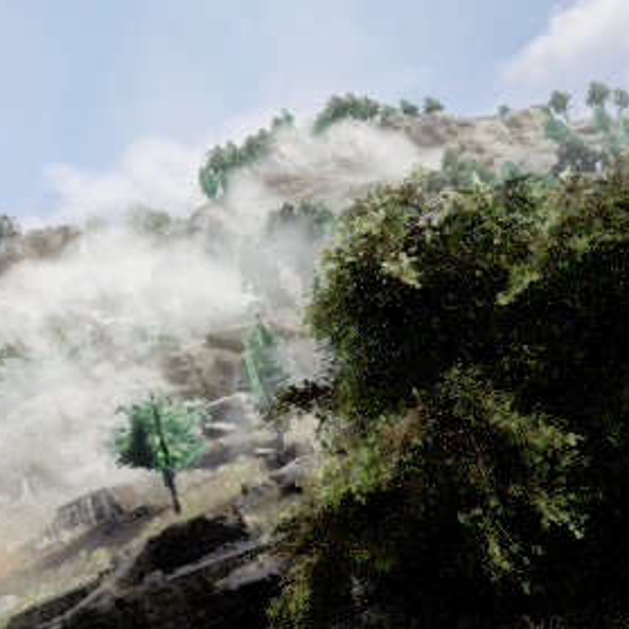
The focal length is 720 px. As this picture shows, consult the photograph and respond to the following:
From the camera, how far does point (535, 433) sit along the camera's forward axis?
5919 millimetres

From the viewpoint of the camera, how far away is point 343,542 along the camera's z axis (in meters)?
7.78

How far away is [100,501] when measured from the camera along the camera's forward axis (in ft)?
191

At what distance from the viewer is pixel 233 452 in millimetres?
63920

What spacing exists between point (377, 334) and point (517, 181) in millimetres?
9104

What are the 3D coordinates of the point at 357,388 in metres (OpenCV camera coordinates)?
(0.53, 0.99, 9.41)

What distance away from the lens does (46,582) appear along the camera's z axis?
51.0m

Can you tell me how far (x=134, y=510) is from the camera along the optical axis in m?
56.4

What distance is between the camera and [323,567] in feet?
26.7

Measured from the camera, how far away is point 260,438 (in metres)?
65.9

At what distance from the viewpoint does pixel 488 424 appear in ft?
21.0

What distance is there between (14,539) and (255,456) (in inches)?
1002

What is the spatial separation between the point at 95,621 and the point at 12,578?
3792 centimetres

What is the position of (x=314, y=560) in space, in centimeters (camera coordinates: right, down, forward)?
(-2, 271, 793)

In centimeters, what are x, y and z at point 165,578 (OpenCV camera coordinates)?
(-467, 822, 2229)
